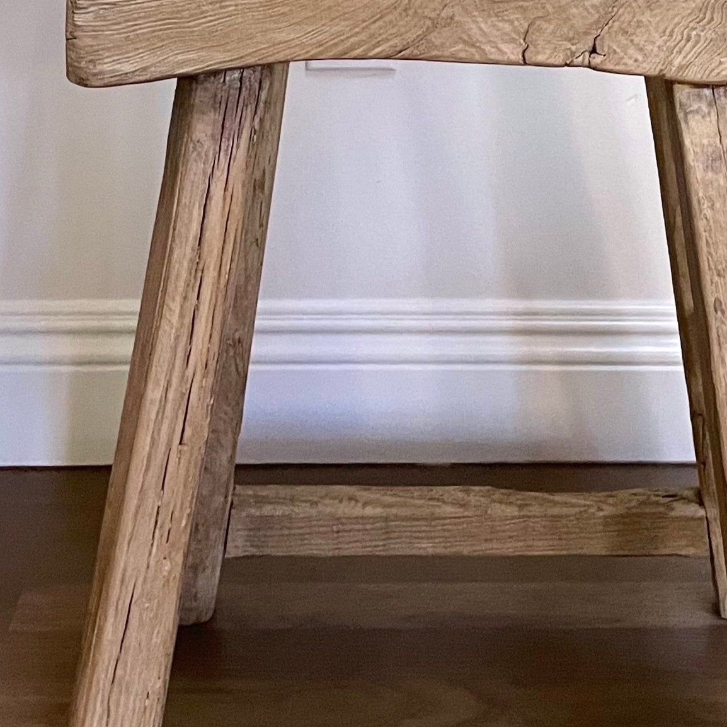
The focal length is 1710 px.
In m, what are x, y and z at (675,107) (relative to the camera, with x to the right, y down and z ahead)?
(0.18, -0.15, 0.99)

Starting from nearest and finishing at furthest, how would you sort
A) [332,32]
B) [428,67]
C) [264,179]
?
1. [332,32]
2. [264,179]
3. [428,67]

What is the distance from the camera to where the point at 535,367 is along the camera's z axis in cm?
164

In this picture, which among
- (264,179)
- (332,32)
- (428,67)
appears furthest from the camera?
(428,67)

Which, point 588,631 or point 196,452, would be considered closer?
point 196,452

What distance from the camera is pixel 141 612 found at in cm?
106

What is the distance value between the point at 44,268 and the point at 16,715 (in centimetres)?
46

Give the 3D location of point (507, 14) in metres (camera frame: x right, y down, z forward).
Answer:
(0.08, -0.19, 0.94)

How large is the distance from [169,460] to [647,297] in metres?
0.70

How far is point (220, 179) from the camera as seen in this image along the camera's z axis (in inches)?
39.6

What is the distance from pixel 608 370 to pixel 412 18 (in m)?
0.74

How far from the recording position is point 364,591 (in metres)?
1.49

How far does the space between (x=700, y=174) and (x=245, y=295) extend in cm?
42

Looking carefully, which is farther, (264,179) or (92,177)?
(92,177)

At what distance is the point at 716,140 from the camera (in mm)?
973

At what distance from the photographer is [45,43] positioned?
5.09ft

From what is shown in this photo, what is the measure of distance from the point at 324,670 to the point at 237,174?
1.69 ft

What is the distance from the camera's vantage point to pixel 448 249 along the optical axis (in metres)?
1.60

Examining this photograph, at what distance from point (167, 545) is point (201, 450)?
2.4 inches

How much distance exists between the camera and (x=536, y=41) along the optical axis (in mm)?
947

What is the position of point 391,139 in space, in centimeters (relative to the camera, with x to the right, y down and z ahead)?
(3, -21, 157)

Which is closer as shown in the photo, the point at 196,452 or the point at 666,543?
the point at 196,452

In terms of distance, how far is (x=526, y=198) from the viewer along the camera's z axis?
5.19 ft
